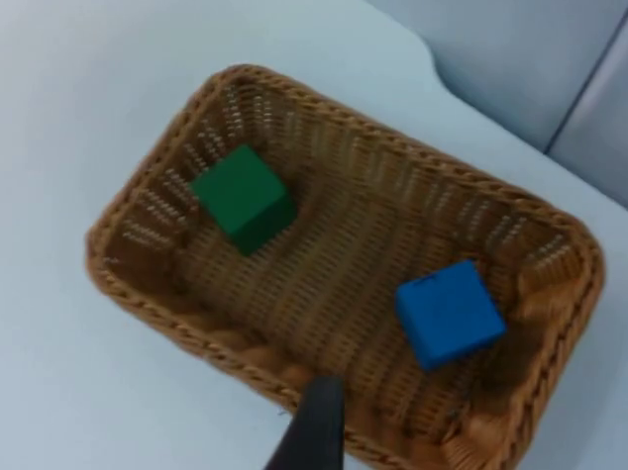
The surface at 559,389 is at a depth of 407 millimeters.
The surface at 202,150 is at a depth of 437 millimeters.
The distance from the camera to the surface at 130,427 is 414 millimeters.
In camera coordinates, the surface at 481,257 has a depth of 428 millimeters.
In this image, the depth of the surface at 567,199 is roughly 454 millimeters.
From the lens, the surface at 541,440 is about 395 millimeters away.
The surface at 391,298 lies at roughly 424 millimeters from the camera.
